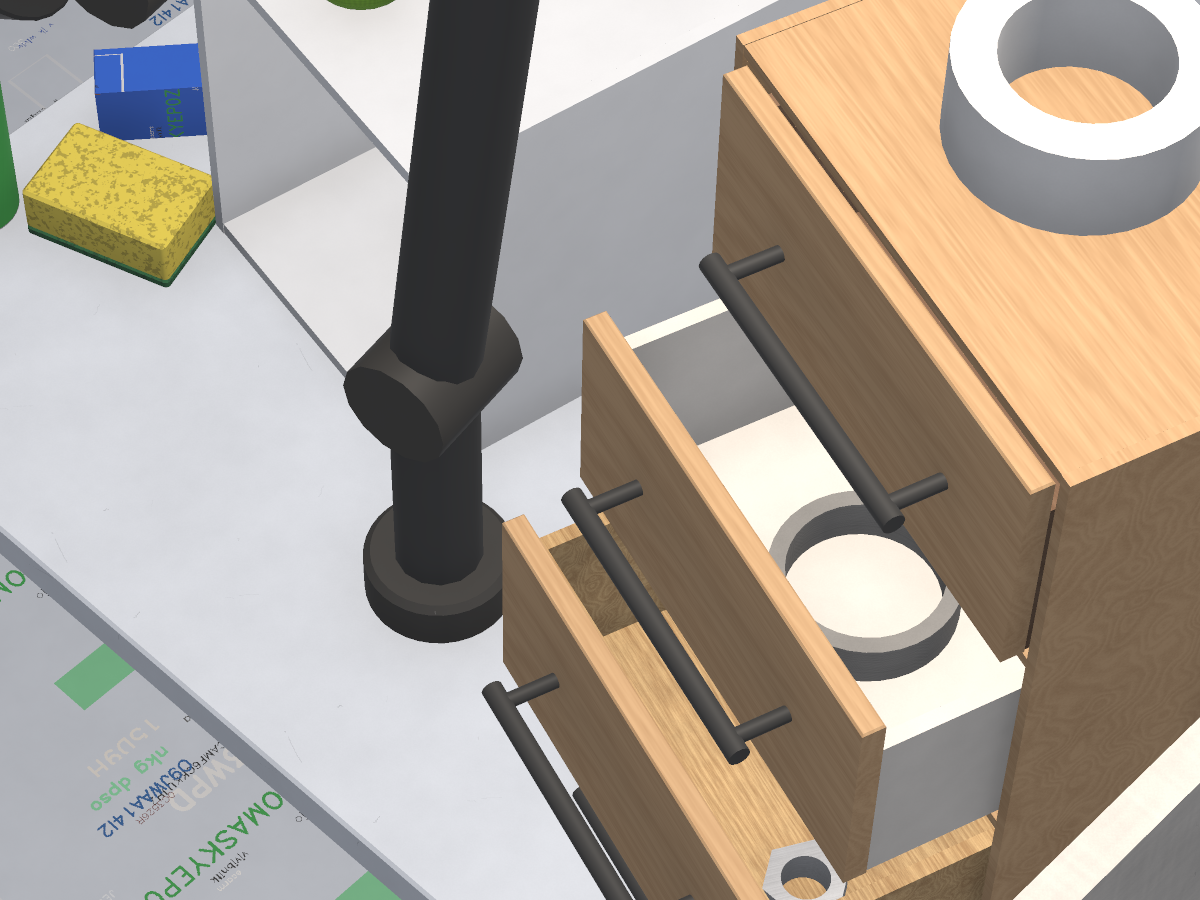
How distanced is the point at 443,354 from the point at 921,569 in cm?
27.8

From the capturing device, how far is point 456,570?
2079mm

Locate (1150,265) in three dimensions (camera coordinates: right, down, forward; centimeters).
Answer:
(22.9, -7.7, 157.9)

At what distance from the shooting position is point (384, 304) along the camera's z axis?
7.342ft

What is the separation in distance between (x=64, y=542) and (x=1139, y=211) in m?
0.784

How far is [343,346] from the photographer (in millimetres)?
2218

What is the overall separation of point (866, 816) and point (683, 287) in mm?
594

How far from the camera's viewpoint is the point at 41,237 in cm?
227.4

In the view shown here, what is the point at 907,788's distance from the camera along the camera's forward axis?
166.7 cm

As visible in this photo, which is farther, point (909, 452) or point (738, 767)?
point (738, 767)

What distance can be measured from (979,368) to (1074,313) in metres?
0.049

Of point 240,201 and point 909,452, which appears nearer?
point 909,452

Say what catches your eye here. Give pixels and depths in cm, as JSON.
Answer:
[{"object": "sponge", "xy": [120, 204], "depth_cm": 224.2}]

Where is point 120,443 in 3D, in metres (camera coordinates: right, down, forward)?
(-0.276, -0.004, 2.184)

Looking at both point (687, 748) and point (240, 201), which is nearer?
point (687, 748)

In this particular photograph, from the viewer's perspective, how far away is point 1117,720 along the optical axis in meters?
1.691

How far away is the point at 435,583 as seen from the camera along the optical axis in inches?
82.09

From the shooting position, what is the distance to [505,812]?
6.693 feet
